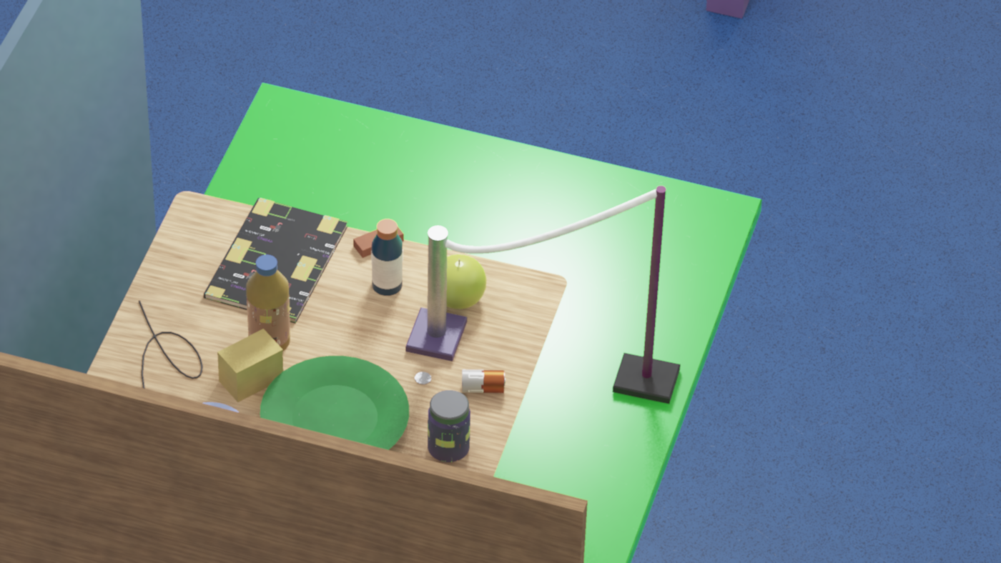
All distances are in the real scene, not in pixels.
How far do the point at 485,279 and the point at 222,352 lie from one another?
0.412 metres

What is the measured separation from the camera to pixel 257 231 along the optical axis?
542.7 cm

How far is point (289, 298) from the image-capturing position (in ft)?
17.500

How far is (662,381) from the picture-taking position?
523.1cm

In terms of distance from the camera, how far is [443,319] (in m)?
5.258

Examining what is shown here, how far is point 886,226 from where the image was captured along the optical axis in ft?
22.206

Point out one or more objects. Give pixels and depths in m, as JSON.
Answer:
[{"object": "bottle", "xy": [387, 258], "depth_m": 5.299}, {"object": "jar", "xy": [448, 426], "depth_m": 5.077}]

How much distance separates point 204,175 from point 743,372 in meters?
1.102

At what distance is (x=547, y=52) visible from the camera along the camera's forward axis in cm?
707.6

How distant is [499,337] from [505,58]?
1.832m

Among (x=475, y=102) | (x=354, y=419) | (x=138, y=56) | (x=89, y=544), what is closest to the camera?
(x=89, y=544)

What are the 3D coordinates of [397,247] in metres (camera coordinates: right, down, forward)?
(-0.151, -0.050, 5.295)

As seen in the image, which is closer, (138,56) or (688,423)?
(138,56)

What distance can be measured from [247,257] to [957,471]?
1569 millimetres

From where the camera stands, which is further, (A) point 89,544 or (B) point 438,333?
(B) point 438,333

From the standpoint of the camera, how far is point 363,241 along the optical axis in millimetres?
5408

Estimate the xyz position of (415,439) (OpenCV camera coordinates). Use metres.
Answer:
(-0.121, 0.225, 5.164)

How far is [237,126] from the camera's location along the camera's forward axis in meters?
6.915
